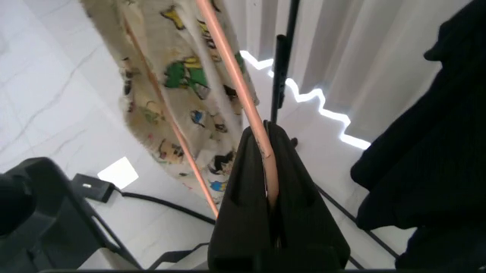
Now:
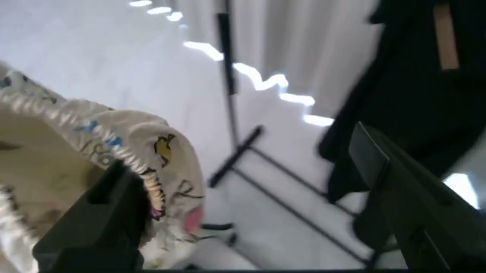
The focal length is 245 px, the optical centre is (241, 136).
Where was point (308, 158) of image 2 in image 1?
[341, 177]
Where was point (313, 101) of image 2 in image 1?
[349, 122]
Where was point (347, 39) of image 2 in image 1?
[399, 65]
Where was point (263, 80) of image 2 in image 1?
[301, 92]
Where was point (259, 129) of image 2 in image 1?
[294, 142]
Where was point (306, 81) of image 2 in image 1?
[347, 101]
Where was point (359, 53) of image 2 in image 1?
[410, 81]
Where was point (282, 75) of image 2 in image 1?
[321, 90]
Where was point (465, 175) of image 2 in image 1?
out of view
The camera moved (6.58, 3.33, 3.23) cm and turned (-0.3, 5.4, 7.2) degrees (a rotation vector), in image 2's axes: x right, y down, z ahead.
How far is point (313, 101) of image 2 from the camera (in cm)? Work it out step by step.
Match in image 1: (349, 122)
Lens distortion: small
Corrected for the turn = (349, 122) rotated by (0.3, -5.4, -7.2) degrees = (320, 110)
Disparity in y = 110 − 101 = 9 px, too small to triangulate
Estimated depth ≈ 128.3 cm
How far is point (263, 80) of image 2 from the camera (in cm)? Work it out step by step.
Match in image 1: (301, 92)
Lens distortion: small
Corrected for the turn = (301, 92) rotated by (0.3, -5.4, -7.2) degrees = (271, 86)
Disparity in x = 271 − 263 = 8 px, too small to triangulate
Estimated depth ≈ 139.1 cm
